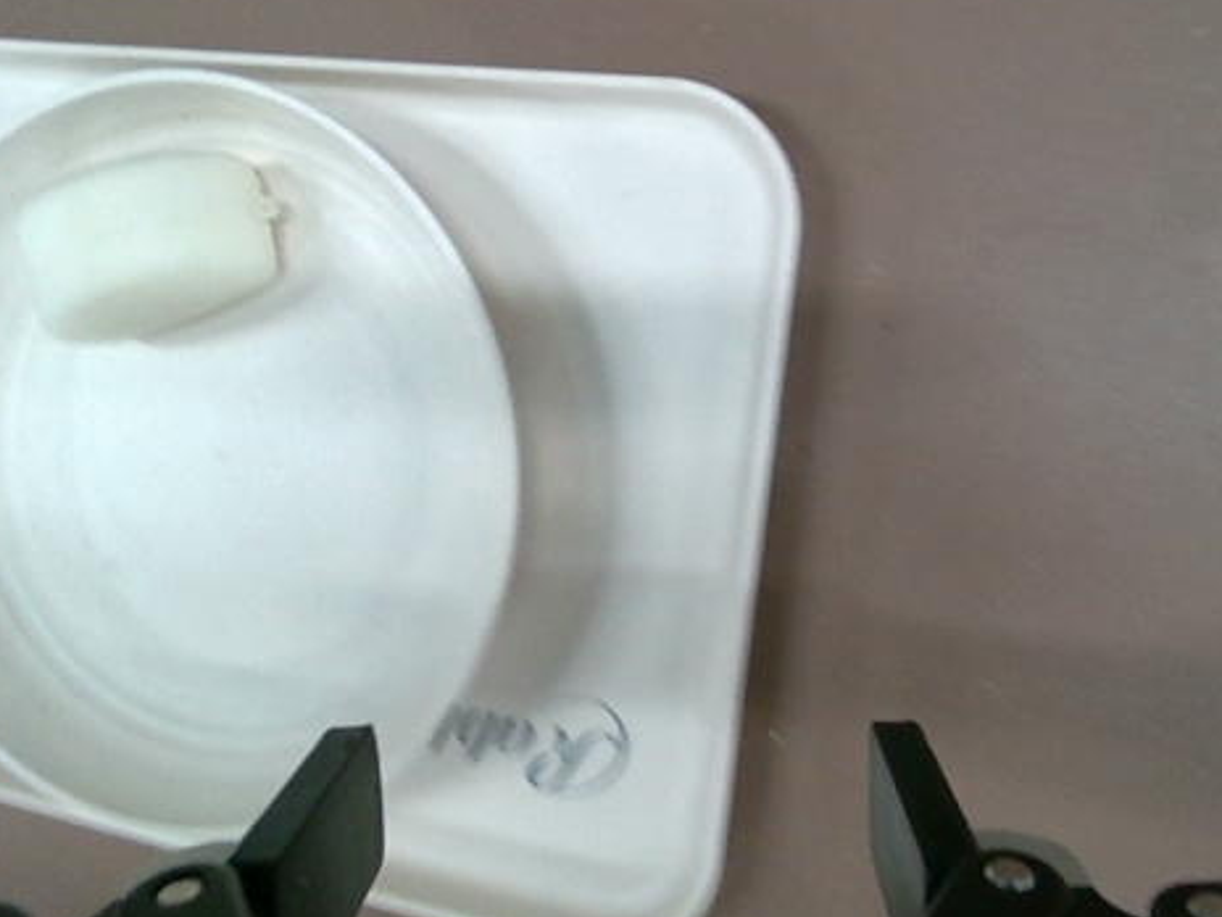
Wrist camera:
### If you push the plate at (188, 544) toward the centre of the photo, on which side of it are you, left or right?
left

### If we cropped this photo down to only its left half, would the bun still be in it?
yes

